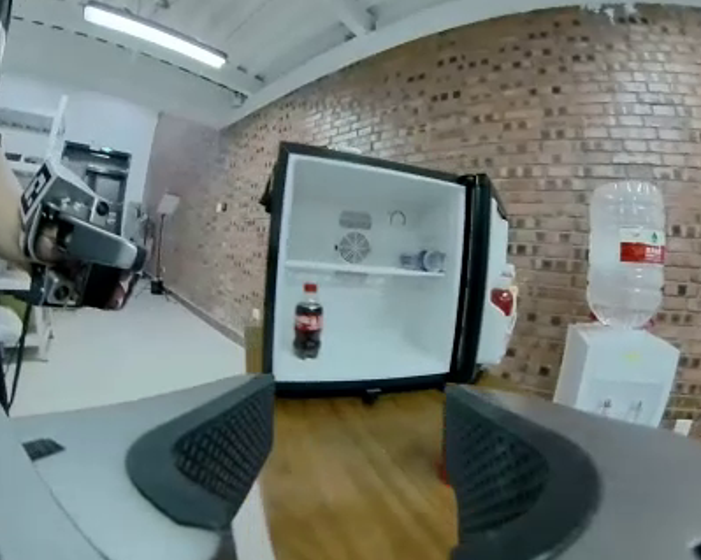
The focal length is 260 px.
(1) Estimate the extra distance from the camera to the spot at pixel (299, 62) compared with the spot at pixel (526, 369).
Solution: That's about 1.10 m.
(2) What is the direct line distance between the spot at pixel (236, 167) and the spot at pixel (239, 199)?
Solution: Around 0.44 m.
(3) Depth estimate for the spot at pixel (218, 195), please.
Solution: About 3.08 m from the camera.
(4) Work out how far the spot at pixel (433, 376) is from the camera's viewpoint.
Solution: Roughly 0.59 m.
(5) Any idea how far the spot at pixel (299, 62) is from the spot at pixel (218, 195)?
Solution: approx 1.86 m
